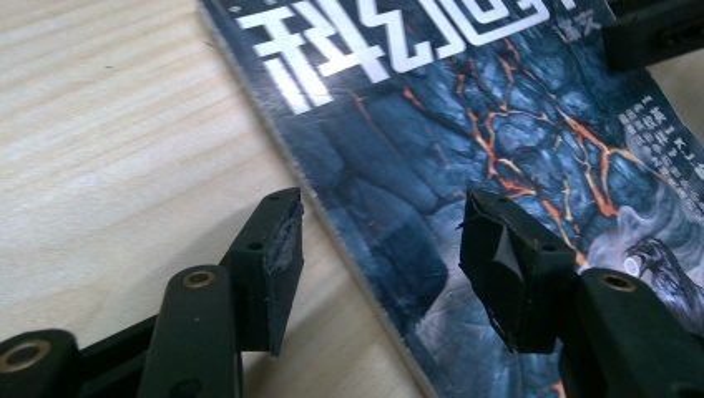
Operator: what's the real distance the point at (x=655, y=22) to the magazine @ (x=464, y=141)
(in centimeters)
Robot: 10.3 cm
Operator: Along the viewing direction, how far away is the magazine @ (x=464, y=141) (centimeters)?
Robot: 13.4 cm
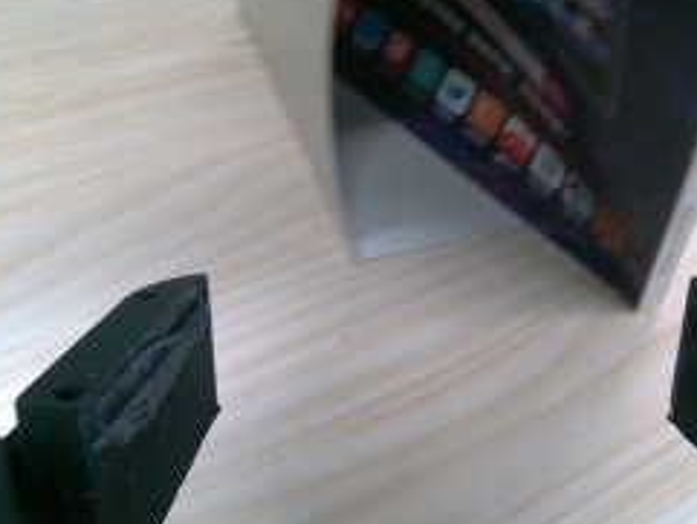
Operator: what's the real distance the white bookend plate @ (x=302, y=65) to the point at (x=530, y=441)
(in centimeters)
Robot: 13.9 cm
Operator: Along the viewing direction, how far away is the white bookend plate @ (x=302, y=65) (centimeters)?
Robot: 21.2 cm
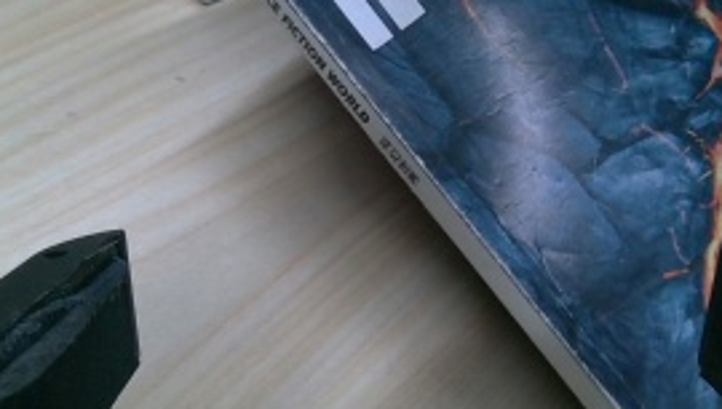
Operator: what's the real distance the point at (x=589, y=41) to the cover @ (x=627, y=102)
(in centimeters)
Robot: 1.6 cm
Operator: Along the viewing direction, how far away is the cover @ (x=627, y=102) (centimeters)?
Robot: 12.7 cm
